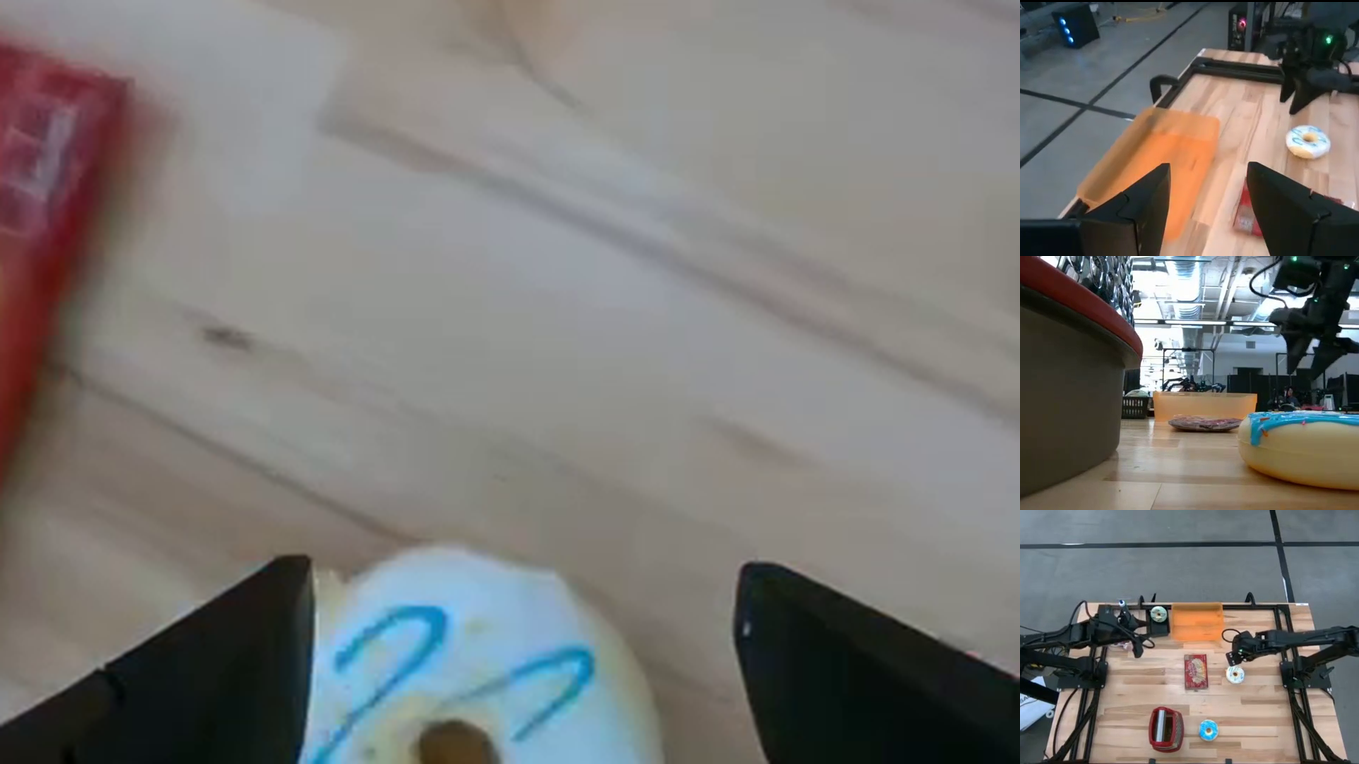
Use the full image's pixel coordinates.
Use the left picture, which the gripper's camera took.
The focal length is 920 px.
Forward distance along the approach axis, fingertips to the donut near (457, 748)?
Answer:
2.2 inches
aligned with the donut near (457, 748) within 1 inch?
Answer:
nope
